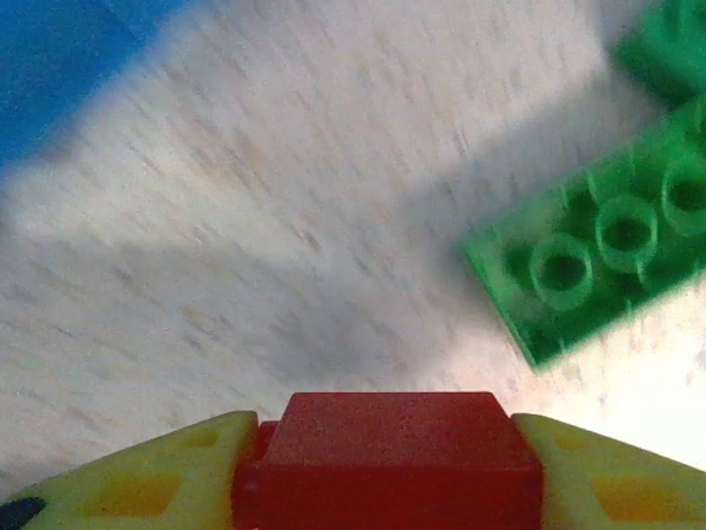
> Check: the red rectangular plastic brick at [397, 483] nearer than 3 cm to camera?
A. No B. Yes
A
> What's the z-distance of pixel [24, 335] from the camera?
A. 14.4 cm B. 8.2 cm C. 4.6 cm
A
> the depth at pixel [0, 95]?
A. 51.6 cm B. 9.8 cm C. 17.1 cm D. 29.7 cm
B
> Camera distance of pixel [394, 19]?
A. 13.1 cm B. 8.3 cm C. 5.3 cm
A
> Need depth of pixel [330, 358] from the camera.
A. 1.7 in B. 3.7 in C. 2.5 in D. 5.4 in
D
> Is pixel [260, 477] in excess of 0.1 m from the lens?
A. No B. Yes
A
